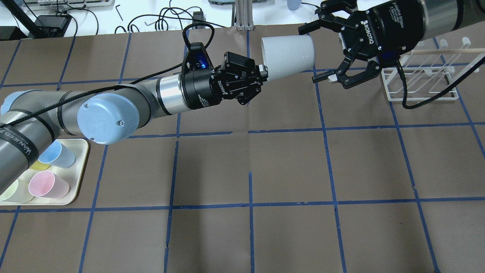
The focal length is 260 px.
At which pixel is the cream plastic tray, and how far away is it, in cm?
(73, 174), 85.1 cm
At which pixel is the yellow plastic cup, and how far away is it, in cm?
(37, 165), 83.7 cm
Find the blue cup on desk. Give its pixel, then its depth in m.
(292, 5), 1.180 m
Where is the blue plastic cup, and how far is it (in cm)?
(58, 155), 80.6 cm
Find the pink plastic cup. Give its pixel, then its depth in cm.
(43, 183), 80.5 cm
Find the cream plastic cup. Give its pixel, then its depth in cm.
(20, 193), 77.8 cm
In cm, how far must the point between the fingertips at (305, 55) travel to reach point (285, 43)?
4.5
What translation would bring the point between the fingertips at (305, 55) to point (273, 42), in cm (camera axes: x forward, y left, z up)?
-2.1, 5.8, 1.4
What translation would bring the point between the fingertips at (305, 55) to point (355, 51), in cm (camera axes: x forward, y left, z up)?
-4.0, -6.9, -0.7
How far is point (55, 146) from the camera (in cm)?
84.1
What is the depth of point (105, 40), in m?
1.093
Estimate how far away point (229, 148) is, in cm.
86.3
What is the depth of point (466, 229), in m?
0.730
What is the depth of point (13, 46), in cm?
110.9
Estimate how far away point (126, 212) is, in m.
0.795
